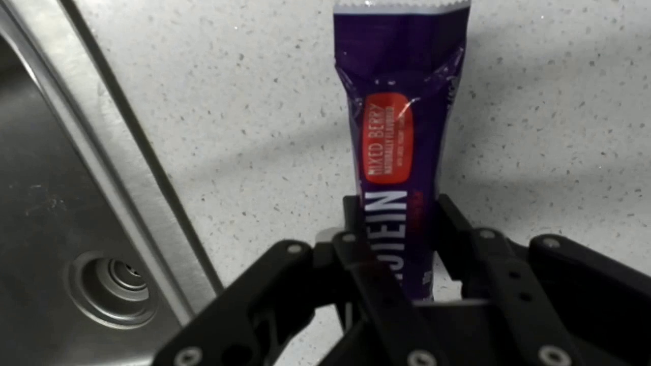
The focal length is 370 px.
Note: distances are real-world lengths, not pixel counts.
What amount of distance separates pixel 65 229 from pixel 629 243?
0.515 meters

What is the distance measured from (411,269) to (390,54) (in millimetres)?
89

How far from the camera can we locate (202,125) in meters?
0.216

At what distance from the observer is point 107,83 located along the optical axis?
0.691ft

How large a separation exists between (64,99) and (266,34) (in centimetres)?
12.7

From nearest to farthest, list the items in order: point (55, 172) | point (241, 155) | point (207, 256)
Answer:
point (241, 155)
point (207, 256)
point (55, 172)

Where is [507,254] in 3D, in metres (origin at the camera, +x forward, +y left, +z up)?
(0.110, -0.053, -0.023)

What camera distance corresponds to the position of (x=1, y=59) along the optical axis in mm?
334

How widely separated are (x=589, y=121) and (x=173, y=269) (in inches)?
10.60

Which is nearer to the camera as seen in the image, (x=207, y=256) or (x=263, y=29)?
(x=263, y=29)

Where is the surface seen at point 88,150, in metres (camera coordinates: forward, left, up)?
(0.230, 0.149, 0.017)

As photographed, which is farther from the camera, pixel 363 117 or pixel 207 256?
pixel 207 256

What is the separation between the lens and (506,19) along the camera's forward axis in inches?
7.16

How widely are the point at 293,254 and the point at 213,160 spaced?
0.416 feet

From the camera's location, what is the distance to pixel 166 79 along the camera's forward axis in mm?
207

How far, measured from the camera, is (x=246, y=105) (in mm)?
209

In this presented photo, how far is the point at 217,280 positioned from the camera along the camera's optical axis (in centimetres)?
26.1

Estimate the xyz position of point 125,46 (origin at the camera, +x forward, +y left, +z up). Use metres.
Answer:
(0.202, 0.110, 0.072)

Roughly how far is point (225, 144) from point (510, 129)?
0.530 feet

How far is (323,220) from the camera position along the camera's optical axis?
23.4 cm

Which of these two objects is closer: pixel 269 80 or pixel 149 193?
pixel 269 80

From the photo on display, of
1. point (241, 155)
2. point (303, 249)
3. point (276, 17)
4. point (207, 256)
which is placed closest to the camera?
point (303, 249)

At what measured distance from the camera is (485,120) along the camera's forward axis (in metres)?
0.202
